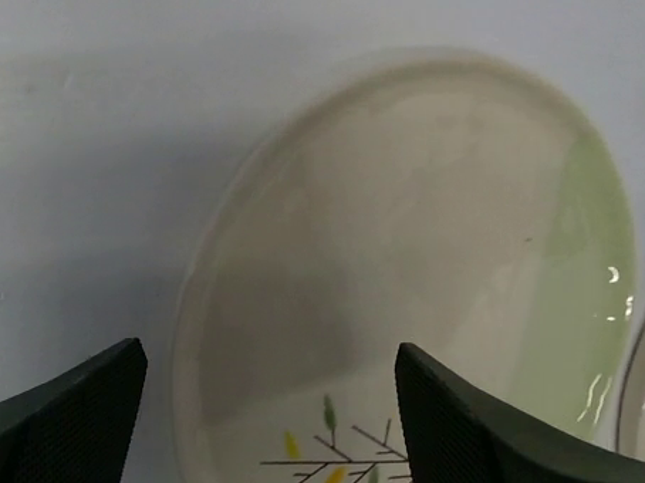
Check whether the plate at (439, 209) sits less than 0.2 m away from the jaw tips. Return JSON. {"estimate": true}
